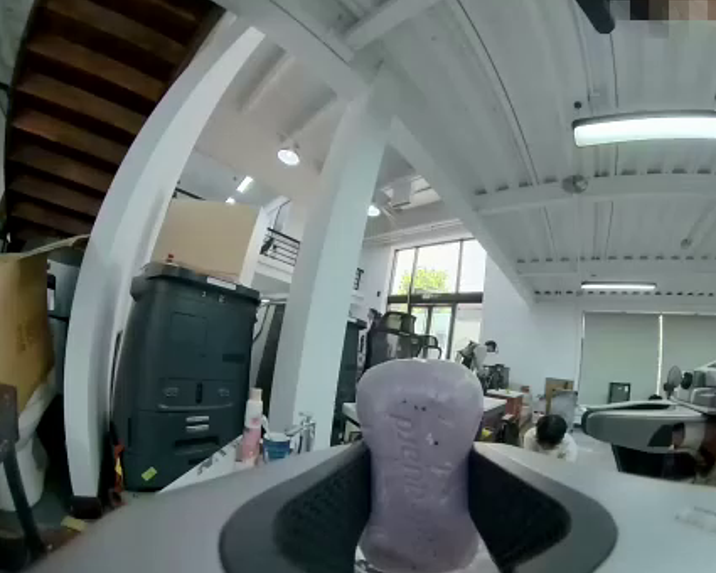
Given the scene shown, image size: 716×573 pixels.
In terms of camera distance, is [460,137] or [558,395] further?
[558,395]

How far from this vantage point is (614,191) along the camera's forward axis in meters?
1.442

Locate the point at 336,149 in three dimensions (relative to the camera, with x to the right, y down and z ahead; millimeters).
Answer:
(-141, -763, 1386)

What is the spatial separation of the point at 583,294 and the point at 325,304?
5.480 m

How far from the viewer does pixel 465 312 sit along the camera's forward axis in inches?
235.42

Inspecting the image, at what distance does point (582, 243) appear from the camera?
2.536 meters

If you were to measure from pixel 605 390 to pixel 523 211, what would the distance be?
13.725ft

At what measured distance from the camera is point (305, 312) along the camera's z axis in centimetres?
107.7

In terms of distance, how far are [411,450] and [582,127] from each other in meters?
1.841

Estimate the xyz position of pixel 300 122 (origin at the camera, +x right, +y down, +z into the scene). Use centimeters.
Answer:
(-124.9, -331.8, 491.0)

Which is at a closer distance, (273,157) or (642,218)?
(642,218)

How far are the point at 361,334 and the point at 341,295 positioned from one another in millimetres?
637

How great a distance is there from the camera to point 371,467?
85 mm

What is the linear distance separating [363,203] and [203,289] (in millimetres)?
825

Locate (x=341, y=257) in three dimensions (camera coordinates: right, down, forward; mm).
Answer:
(-77, -135, 1182)

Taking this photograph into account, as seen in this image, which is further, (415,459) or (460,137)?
(460,137)

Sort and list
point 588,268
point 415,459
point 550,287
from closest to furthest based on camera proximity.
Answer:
point 415,459 → point 588,268 → point 550,287

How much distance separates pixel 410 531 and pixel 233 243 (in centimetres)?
242.2

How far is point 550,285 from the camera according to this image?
13.140ft

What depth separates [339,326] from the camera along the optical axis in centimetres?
115.0

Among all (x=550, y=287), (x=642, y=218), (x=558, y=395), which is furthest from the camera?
(x=550, y=287)

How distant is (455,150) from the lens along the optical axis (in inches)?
79.25

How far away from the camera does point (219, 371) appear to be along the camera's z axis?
1041 millimetres
